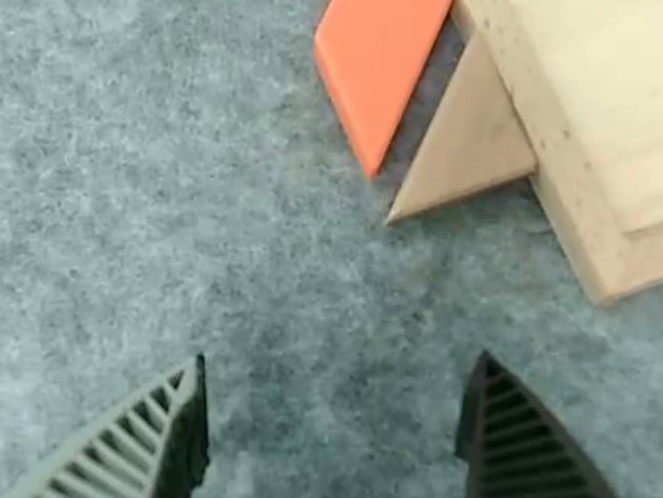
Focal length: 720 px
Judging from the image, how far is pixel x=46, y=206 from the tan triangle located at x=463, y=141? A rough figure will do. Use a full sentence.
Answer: The distance from pixel x=46, y=206 to the tan triangle located at x=463, y=141 is 8 centimetres.
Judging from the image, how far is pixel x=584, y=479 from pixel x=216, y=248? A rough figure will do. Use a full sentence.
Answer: The distance from pixel x=584, y=479 to pixel x=216, y=248 is 8 centimetres.
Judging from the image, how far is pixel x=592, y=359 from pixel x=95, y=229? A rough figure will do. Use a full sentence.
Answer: The distance from pixel x=592, y=359 to pixel x=95, y=229 is 10 centimetres.
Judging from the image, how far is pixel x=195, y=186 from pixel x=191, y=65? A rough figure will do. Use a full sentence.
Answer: The distance from pixel x=195, y=186 to pixel x=191, y=65 is 3 centimetres.
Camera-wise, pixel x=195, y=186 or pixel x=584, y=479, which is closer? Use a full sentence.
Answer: Comparing pixel x=195, y=186 with pixel x=584, y=479, the nearer to the camera is pixel x=584, y=479.
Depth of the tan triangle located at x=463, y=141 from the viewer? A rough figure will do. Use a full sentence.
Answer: The z-distance from the camera to the tan triangle located at x=463, y=141 is 14 centimetres.
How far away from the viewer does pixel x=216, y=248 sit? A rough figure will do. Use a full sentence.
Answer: Pixel x=216, y=248 is at a depth of 14 centimetres.
